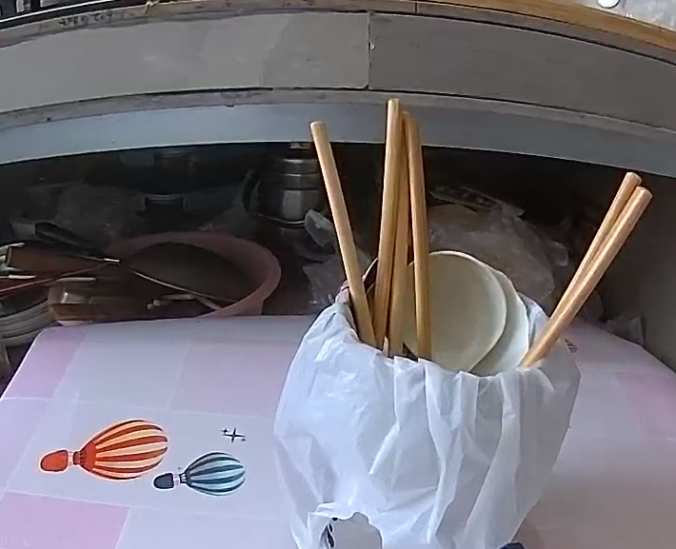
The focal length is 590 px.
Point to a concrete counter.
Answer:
[250, 65]

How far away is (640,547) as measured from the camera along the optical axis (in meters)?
0.330

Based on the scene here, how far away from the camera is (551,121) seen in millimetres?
441

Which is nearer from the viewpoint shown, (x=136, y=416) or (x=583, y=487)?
(x=583, y=487)

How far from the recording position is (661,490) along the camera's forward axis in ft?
1.246

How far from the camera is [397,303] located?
0.902ft

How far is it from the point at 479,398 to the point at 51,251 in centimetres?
62.7

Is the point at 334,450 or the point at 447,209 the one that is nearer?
the point at 334,450

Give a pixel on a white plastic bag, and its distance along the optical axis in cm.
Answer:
(427,445), 20.8 cm

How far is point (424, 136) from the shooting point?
459 millimetres

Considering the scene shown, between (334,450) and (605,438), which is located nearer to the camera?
(334,450)

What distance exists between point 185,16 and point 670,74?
365mm

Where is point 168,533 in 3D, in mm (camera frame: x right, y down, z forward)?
(-104, 159, 326)

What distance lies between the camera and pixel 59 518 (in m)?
0.327

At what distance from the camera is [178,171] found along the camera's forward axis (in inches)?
32.47

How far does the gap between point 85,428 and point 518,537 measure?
32.5 cm

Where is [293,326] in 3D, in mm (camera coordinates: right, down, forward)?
(-41, 48, 540)

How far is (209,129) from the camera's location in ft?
1.455

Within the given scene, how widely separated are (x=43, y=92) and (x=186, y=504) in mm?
313
